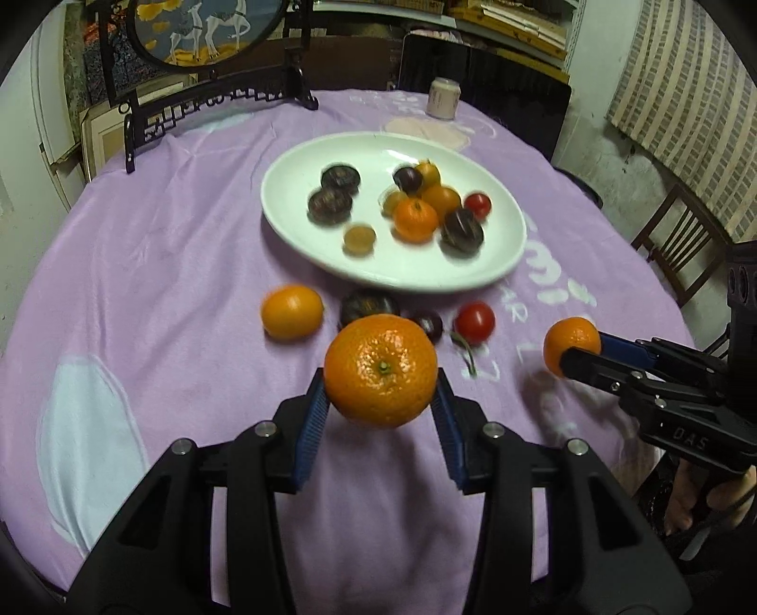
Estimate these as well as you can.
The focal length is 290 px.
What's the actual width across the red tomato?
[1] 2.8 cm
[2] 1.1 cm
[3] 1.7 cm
1

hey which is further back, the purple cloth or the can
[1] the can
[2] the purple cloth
1

